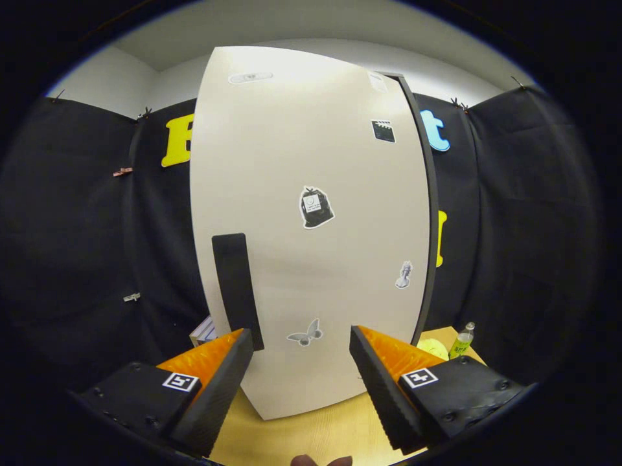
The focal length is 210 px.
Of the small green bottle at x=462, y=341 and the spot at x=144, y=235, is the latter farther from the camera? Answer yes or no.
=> Yes
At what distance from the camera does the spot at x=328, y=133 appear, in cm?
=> 25.0
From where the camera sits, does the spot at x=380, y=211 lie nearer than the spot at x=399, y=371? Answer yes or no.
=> No
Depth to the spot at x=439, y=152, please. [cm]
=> 79.2
